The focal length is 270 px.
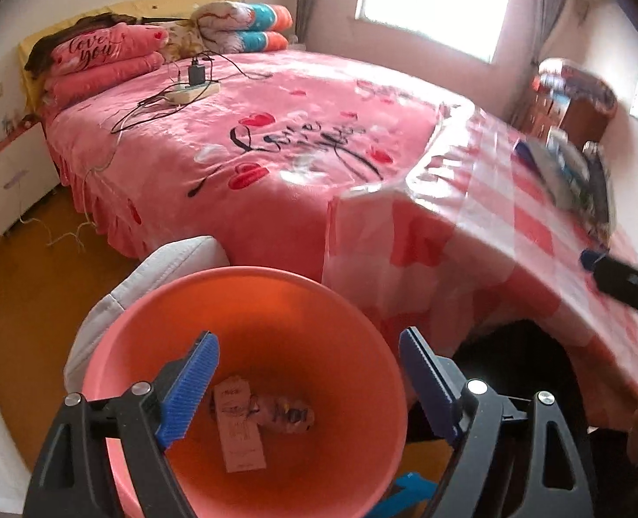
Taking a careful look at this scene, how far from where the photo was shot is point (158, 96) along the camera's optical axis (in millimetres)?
581

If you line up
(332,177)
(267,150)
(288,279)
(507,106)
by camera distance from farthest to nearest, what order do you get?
(507,106) > (267,150) > (332,177) > (288,279)

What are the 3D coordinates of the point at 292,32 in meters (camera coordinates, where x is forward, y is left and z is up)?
(2.089, 0.255, 2.424)

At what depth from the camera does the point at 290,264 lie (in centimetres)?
30.0

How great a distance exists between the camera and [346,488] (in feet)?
0.47

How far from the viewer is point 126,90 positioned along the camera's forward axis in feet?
2.43

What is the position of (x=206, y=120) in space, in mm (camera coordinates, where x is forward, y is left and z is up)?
(474, 234, 293)

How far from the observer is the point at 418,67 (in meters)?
1.99

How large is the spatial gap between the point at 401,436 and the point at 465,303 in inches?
6.11

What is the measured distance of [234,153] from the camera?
37.6 cm

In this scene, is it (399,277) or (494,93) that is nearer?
(399,277)

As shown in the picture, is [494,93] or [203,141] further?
[494,93]

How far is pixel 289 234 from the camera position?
0.30 meters

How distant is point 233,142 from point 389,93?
0.67 m

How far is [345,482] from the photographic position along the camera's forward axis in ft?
0.51

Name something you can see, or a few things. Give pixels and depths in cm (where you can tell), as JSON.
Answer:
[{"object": "pink-blanketed bed", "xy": [268, 151], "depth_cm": 38.5}, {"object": "power strip", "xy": [191, 91], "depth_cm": 56.6}, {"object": "white nightstand", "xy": [11, 182]}]

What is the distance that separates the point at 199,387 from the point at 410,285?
0.19 metres

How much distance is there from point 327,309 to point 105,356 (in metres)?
0.17
